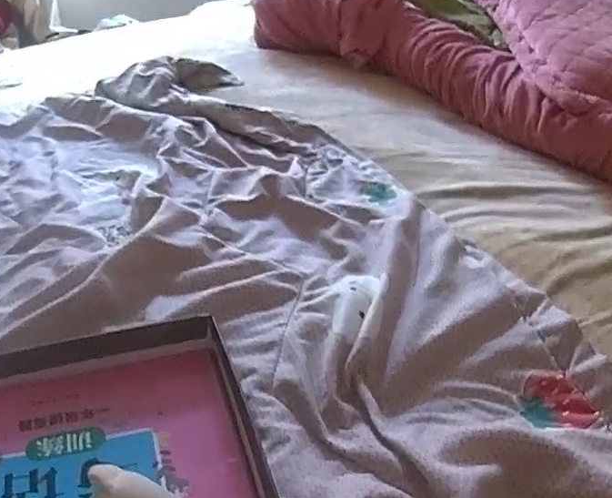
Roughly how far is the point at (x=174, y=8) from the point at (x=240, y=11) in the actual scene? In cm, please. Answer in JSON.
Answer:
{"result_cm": 121.9}
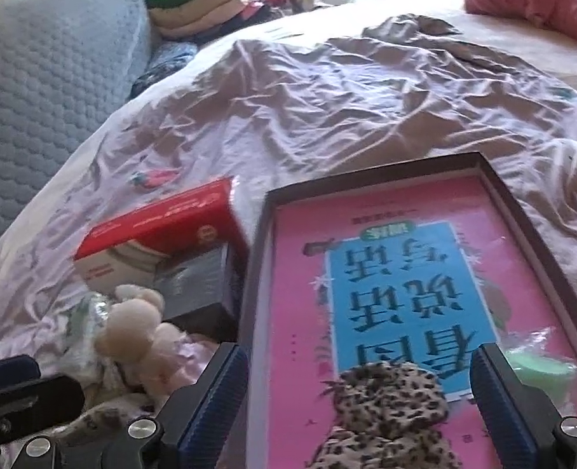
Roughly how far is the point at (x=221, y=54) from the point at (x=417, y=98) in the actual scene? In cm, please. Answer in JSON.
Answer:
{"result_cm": 106.0}
